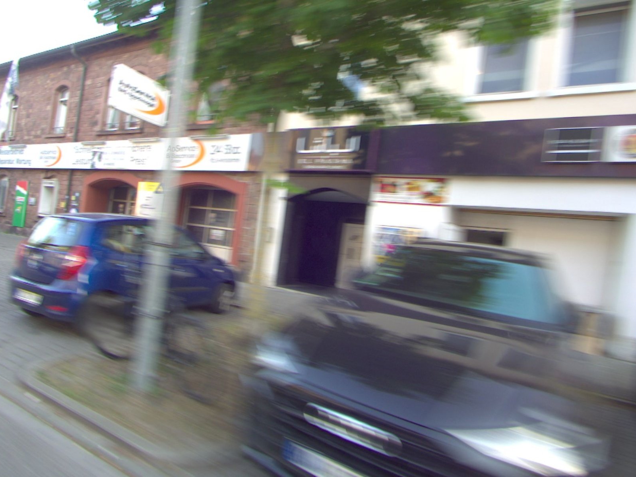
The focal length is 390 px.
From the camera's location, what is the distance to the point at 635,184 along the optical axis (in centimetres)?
696

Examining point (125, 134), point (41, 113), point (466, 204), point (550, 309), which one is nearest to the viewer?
point (550, 309)

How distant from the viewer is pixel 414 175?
8.67m

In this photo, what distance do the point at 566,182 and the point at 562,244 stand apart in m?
1.28

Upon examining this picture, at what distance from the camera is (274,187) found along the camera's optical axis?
444cm

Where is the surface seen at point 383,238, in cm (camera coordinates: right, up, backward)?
(140, 0, -849)

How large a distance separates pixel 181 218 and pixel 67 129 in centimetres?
708

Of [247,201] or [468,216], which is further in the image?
[247,201]

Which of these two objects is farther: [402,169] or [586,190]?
[402,169]

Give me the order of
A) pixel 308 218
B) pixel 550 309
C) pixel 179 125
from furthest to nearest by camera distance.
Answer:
pixel 308 218, pixel 179 125, pixel 550 309

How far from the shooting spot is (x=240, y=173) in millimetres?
11067

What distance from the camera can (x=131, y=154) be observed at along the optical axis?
1321 cm

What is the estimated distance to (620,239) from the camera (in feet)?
24.3

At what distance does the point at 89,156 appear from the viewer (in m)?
14.4

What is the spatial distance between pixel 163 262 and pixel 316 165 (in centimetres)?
651

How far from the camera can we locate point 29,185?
16.9 meters

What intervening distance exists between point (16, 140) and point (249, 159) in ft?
47.1

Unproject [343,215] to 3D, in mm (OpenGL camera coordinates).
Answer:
(746, 677, -11962)

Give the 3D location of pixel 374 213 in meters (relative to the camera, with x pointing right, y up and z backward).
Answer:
(1.27, 0.55, -9.08)

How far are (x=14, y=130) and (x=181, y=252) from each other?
17.3 meters

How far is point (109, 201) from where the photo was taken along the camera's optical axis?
15592 mm

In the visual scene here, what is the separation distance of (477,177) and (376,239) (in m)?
2.35

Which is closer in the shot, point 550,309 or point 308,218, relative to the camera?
point 550,309
